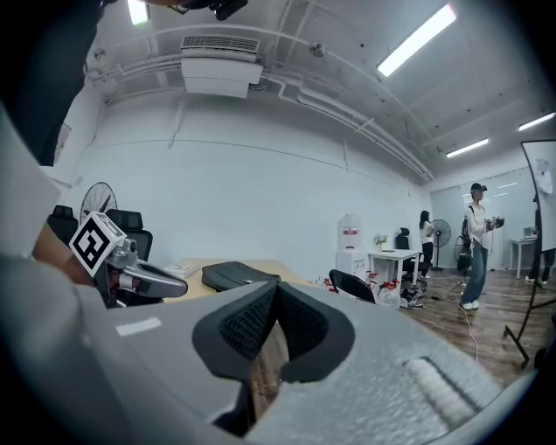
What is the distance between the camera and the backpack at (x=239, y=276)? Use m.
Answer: 0.70 m.
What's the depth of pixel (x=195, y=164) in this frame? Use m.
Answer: 1.27 m.
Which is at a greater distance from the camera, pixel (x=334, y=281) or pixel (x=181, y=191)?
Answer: Pixel (x=181, y=191).
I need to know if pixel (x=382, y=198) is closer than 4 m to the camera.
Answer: Yes.
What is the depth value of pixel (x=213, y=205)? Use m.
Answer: 1.31 m.
